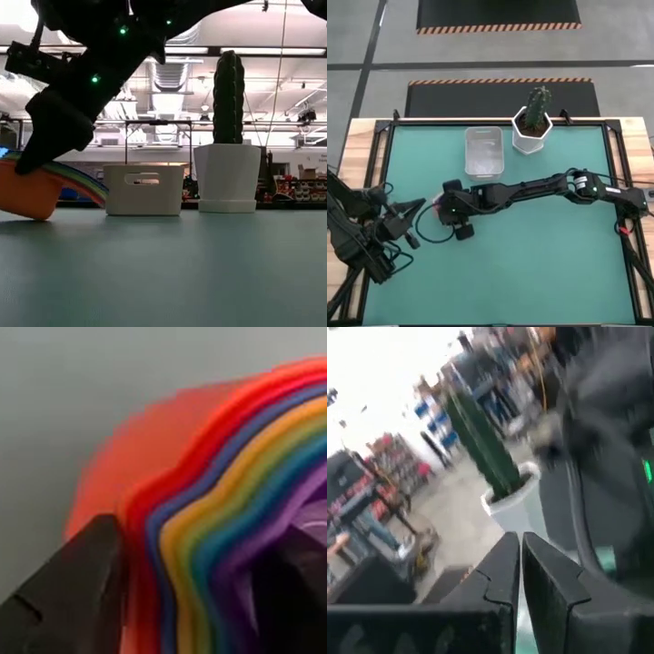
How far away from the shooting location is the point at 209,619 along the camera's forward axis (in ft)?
0.309

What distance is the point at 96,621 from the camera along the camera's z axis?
7.4 cm

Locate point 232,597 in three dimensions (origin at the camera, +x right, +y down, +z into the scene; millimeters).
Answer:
(10, 15, 94)

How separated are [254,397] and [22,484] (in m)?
0.077

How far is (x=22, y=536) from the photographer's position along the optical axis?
6.20 inches

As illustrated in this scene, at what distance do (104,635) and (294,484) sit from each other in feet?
0.113

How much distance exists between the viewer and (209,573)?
9.3 cm

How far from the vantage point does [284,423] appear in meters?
0.098

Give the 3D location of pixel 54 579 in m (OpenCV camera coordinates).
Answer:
(-0.014, 0.011, 0.081)

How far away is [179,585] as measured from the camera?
9.5 centimetres

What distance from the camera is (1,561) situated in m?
0.155

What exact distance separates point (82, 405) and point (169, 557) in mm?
83

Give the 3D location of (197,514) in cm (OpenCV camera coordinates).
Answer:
(0.5, 0.3, 9.6)

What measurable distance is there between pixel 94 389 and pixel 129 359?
14 millimetres

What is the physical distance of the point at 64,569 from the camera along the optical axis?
8.4 centimetres

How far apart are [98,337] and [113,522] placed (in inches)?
3.39

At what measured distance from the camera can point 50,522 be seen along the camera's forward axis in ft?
0.527
